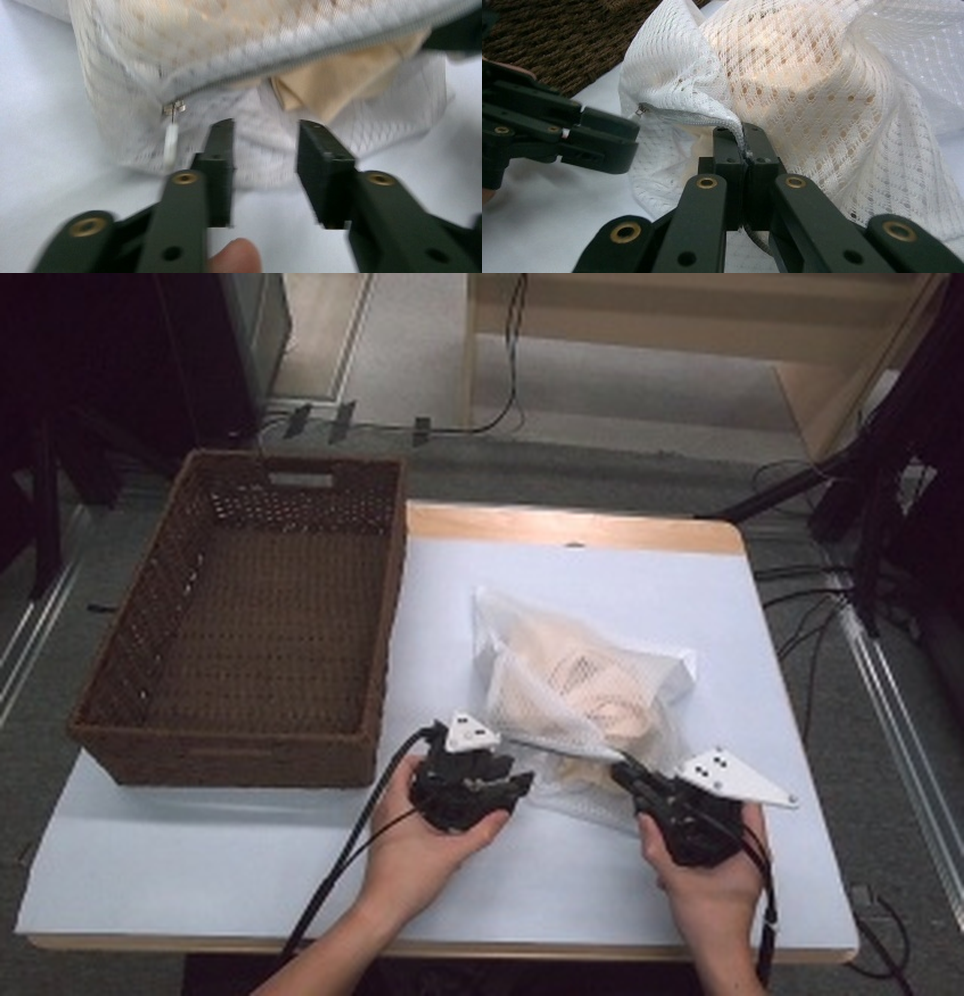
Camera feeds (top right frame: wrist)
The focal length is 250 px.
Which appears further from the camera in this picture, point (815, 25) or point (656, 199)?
point (656, 199)

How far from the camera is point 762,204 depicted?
0.081 m

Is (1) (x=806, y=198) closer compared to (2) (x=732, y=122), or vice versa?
(1) (x=806, y=198)

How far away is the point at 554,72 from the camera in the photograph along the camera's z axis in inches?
9.99

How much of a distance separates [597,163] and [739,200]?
0.103 meters

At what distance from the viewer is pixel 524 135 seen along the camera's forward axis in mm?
120

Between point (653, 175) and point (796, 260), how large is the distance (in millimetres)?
122

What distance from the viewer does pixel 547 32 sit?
0.781 feet

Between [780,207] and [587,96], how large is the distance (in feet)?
0.903

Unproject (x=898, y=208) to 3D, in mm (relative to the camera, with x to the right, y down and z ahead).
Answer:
(95, 39, 132)

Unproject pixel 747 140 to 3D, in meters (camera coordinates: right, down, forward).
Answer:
(0.009, 0.002, 0.093)

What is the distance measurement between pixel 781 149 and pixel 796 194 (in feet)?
0.191

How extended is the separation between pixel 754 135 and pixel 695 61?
4.3 cm

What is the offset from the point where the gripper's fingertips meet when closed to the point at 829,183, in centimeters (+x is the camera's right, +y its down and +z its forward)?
(4.4, 1.7, 1.0)

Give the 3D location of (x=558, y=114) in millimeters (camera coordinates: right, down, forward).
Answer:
(-114, -15, 170)

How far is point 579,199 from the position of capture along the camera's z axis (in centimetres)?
17.8

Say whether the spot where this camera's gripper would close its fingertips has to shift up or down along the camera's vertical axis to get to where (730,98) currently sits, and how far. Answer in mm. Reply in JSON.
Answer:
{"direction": "up", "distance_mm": 24}

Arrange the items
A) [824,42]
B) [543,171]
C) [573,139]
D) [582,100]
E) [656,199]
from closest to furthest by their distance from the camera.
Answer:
[824,42], [573,139], [656,199], [543,171], [582,100]

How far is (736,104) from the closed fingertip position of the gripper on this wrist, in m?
0.023

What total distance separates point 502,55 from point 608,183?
0.156 metres

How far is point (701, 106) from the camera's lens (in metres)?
0.098

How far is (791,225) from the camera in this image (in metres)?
0.062

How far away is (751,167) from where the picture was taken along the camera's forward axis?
0.081 meters

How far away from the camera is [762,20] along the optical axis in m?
0.128

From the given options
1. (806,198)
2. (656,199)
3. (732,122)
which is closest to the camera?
(806,198)

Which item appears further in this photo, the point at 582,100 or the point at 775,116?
the point at 582,100

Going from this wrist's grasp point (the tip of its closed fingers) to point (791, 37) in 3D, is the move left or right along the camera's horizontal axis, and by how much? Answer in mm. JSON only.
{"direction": "right", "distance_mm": 25}
